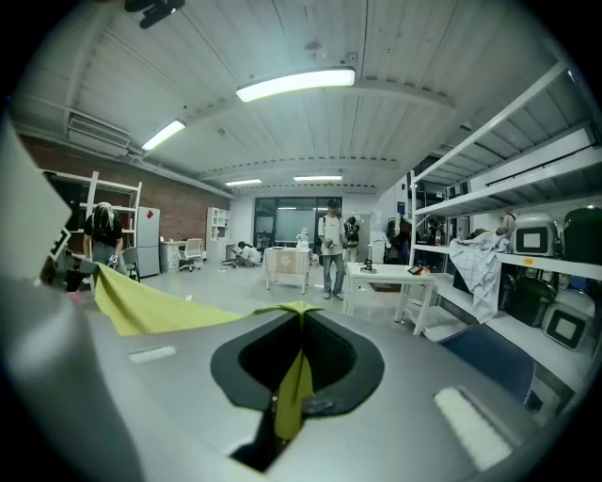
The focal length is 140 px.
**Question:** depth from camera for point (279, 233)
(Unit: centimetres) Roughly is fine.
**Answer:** 485cm

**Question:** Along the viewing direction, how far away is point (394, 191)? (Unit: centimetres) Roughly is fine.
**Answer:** 411cm

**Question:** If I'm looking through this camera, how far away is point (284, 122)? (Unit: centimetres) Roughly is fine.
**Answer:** 179cm

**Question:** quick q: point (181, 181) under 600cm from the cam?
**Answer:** yep

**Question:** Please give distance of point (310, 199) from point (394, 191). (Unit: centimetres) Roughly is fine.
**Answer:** 284cm

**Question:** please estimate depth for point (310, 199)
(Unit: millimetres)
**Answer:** 4668mm

